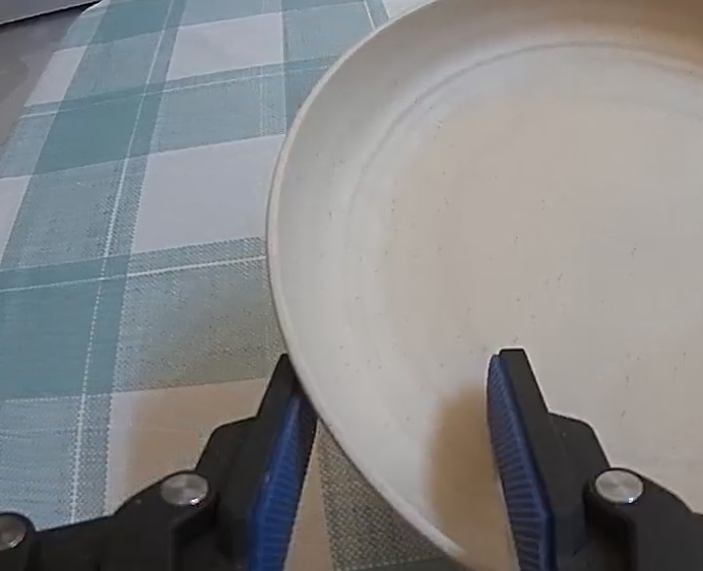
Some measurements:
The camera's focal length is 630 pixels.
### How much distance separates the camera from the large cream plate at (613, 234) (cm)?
15.2 centimetres.

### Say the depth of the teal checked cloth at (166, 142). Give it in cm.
32.3 centimetres.

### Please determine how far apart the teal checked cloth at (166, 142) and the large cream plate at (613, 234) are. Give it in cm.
24.9 centimetres.

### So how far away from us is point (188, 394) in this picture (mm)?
223 millimetres.

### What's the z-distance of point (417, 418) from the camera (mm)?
128 millimetres.

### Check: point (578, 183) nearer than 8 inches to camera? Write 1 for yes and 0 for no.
1

